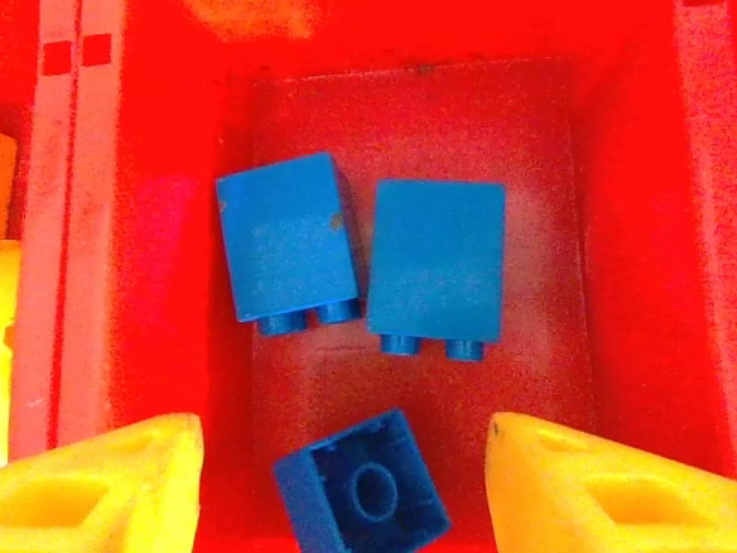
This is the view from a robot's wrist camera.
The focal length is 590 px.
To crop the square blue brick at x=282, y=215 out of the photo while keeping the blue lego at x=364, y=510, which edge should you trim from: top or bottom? top
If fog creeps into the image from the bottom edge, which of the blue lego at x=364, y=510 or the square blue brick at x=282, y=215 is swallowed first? the blue lego
